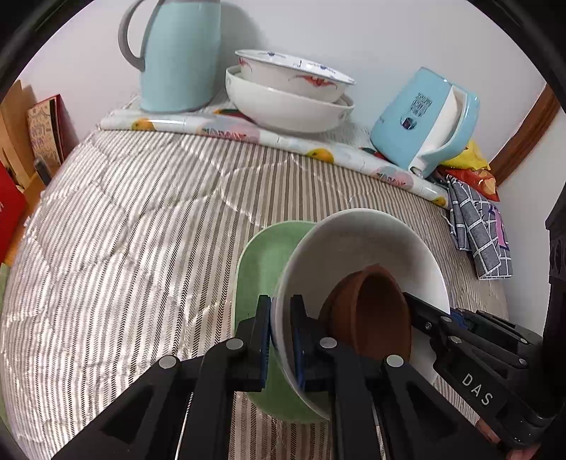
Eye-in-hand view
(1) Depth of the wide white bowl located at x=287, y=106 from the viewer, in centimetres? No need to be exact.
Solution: The wide white bowl located at x=287, y=106 sits about 21 cm away.
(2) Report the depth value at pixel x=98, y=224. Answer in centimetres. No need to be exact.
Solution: 16 cm.
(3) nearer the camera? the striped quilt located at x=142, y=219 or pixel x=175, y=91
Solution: The closer one is the striped quilt located at x=142, y=219.
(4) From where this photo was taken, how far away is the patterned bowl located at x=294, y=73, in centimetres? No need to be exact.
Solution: The patterned bowl located at x=294, y=73 sits about 18 cm away.
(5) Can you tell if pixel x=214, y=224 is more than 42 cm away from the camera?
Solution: Nope.
